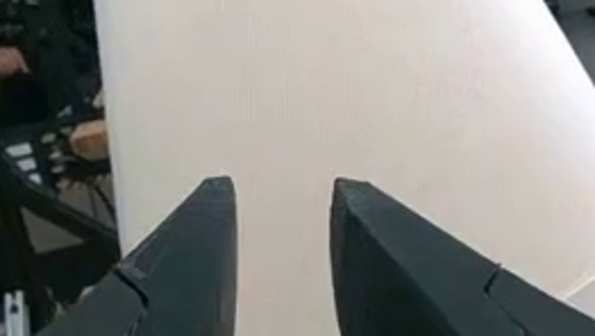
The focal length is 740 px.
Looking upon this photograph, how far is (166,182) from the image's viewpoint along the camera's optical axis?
0.292 m

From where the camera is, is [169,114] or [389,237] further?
[169,114]

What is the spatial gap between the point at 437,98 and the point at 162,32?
4.09 inches

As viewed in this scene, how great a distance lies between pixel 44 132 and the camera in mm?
1927

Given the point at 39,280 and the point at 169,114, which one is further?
the point at 39,280

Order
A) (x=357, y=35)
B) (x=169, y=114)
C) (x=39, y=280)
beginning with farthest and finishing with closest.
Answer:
(x=39, y=280)
(x=169, y=114)
(x=357, y=35)

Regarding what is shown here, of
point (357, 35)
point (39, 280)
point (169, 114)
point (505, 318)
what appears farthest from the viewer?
point (39, 280)

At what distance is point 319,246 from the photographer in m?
0.263

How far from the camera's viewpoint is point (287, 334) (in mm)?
269

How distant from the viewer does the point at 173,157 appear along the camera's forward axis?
0.286 m

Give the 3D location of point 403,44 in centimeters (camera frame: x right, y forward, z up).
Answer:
(3.5, 25.3, 4.2)

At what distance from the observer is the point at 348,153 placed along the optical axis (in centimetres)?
25.7

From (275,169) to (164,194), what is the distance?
56 millimetres

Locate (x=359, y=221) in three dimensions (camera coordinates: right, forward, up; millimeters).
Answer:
(7, 95, -6)

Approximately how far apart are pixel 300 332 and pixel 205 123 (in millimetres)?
81

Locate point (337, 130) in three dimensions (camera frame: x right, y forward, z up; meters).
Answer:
(0.013, 0.256, 0.013)

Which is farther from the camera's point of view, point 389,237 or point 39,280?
point 39,280

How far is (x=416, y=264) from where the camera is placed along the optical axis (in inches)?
3.20

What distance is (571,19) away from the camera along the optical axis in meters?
5.129

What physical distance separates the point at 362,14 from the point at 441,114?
4.3 cm

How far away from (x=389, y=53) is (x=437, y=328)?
0.616 feet

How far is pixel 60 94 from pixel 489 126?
6.347 feet

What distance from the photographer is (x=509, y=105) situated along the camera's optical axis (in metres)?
0.267
